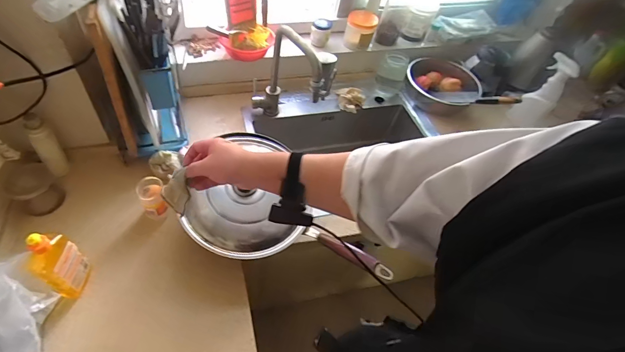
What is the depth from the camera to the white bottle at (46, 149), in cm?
85.0
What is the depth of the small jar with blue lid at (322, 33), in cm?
115.7
